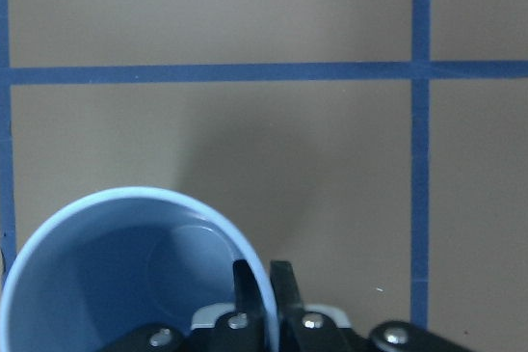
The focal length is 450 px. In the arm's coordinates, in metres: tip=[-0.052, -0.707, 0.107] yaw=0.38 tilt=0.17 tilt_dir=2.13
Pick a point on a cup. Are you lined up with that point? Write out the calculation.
Cup: at (128, 258)
Going straight down, the gripper lands at: (261, 242)
Error right in the image: about -0.062 m
Error up in the image: about 0.002 m
Image right, in the arm's axes = (cos(yaw), sin(yaw)) = (cos(0.38), sin(0.38)) = (0.929, 0.371)
Image up, in the arm's axes = (-sin(yaw), cos(yaw)) = (-0.371, 0.929)
Move = error right * image right + error up * image up = -0.062 * (0.929, 0.371) + 0.002 * (-0.371, 0.929) = (-0.058, -0.021) m
Target = tip + move = (-0.052, -0.707) + (-0.058, -0.021) = (-0.110, -0.728) m
Distance to move = sqrt((-0.058)^2 + (-0.021)^2) = 0.062 m
Lined up (within 0.02 m)? 0.062 >= 0.02, so no
